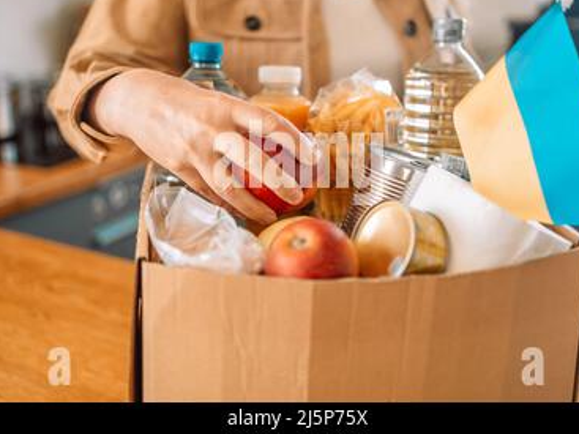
Depth estimate for the metal can at pixel (399, 242), please. In m, please. Answer in a sentence.

The depth at the metal can at pixel (399, 242) is 0.835 metres.

Please tell me the depth of the white paper napkin as seen from the camera. In m, please. Answer in a sentence.

In this image, the depth of the white paper napkin is roughly 0.841 metres.

Does the camera see the cardboard box at a greater distance than the cooking oil bottle at pixel (437, 93)? Write 1 for yes and 0 for no.

0

What's the z-distance of the red apple at pixel (313, 251) from the camera in m? Answer in a sentence.

The red apple at pixel (313, 251) appears at a camera distance of 0.810 metres.

Measure the straight-line distance from the cardboard box at pixel (362, 335) to the cooking oil bottle at pixel (437, 93). In m, please. Answer in a sentence.

The vector from the cardboard box at pixel (362, 335) to the cooking oil bottle at pixel (437, 93) has a length of 0.377 metres.

Estimate the distance from the camera to the bag of pasta. In m, please. Answer in a sentence.

The estimated depth of the bag of pasta from the camera is 1.010 metres.

Give the depth of the spot at pixel (216, 346) relative to the camera. In m, please. Answer in a sentence.

From the lens, the spot at pixel (216, 346) is about 0.773 metres away.

